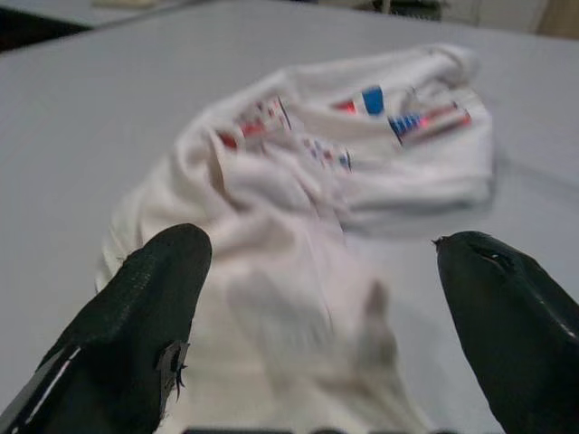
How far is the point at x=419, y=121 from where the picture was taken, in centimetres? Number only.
24.5
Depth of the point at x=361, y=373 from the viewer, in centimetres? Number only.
14.7
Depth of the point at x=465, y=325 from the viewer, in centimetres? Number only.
8.7
